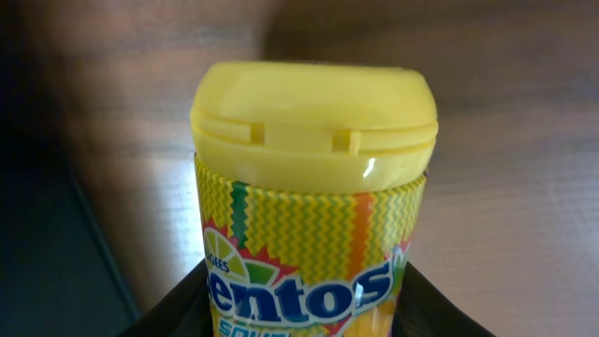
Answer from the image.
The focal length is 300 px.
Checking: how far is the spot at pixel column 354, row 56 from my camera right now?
10.2 centimeters
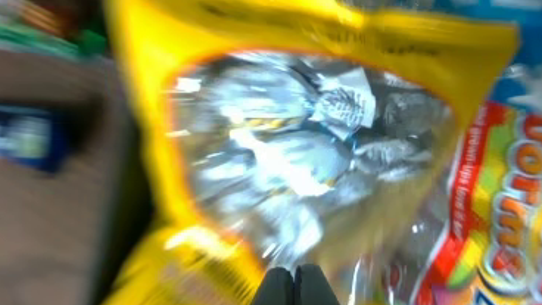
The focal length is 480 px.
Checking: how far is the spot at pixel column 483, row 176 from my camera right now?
16.7 centimeters
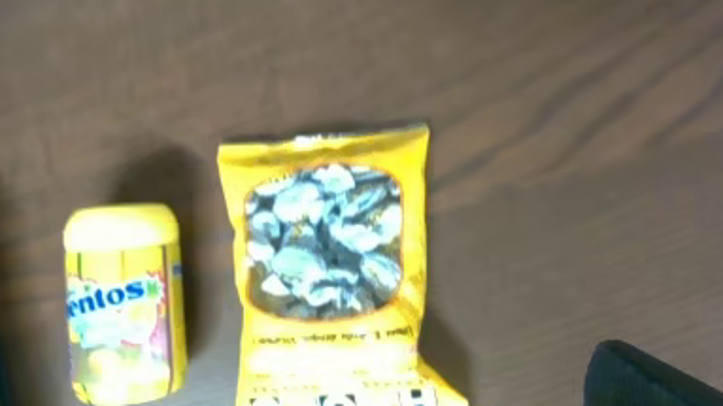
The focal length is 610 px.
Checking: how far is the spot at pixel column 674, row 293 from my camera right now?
32.5 centimeters
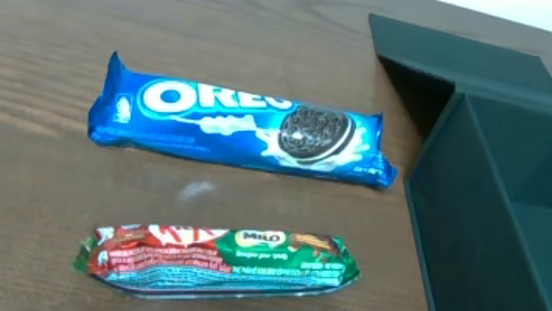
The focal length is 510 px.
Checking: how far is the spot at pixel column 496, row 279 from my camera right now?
22.7 centimeters
